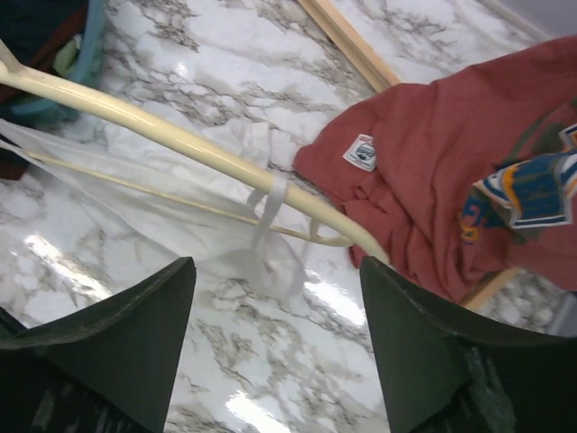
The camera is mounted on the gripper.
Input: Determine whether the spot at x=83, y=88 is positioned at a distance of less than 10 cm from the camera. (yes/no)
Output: no
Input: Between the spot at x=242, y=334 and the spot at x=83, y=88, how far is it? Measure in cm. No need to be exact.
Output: 29 cm
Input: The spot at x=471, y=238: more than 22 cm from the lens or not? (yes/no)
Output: yes
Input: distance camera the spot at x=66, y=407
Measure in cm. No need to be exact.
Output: 7 cm
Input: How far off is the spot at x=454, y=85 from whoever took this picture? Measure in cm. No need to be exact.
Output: 39 cm
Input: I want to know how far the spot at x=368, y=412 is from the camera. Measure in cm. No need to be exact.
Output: 38 cm
